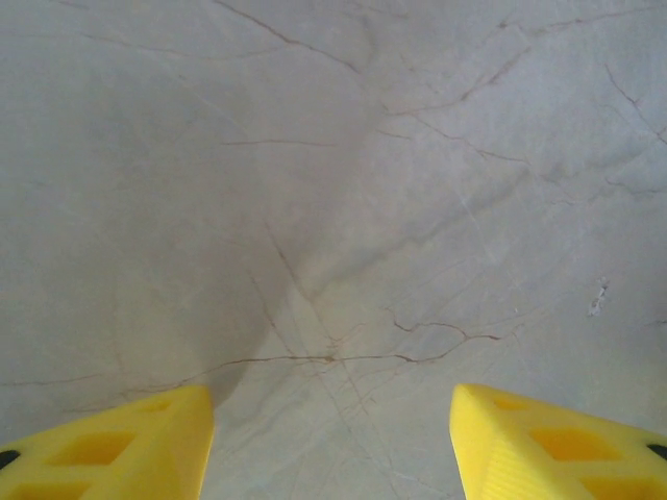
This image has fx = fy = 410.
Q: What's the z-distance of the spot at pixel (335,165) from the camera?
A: 9.0cm, roughly.
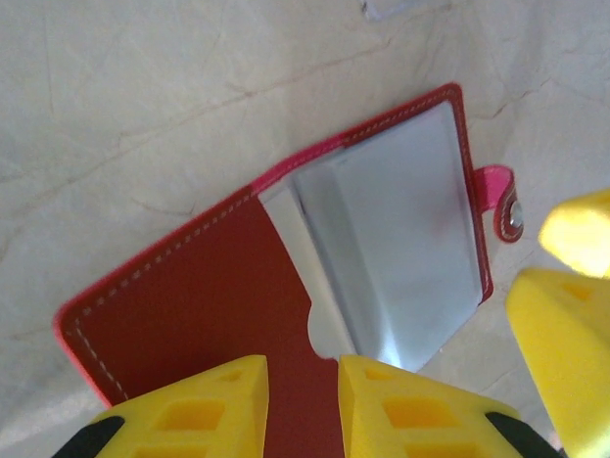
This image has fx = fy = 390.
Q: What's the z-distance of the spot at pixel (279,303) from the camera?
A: 11.2cm, roughly.
